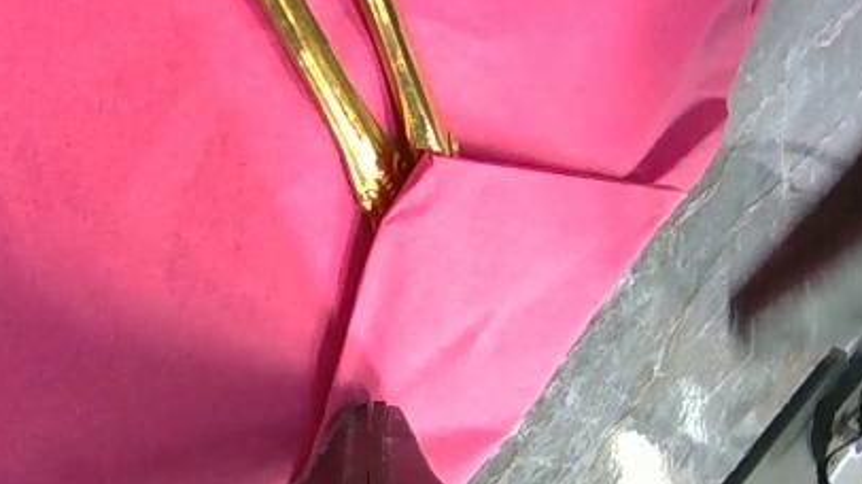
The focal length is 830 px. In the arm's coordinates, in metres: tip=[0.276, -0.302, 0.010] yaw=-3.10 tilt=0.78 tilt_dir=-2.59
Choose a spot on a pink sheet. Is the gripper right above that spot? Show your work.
Pink sheet: at (32, 306)
Where the gripper would land: (366, 425)
Error right in the image ≈ -0.051 m
Error up in the image ≈ 0.044 m
Image right, in the arm's axes = (cos(yaw), sin(yaw)) = (cos(-3.10), sin(-3.10)) = (-0.999, -0.042)
Image up, in the arm's axes = (-sin(yaw), cos(yaw)) = (0.042, -0.999)
Move = error right · image right + error up · image up = -0.051 · (-0.999, -0.042) + 0.044 · (0.042, -0.999) = (0.053, -0.042) m
Target = tip + move = (0.276, -0.302) + (0.053, -0.042) = (0.329, -0.344) m
Length of the move = √(0.053² + (-0.042)²) = 0.068 m
Lined up (within 0.02 m)? 0.068 ≥ 0.02, so no
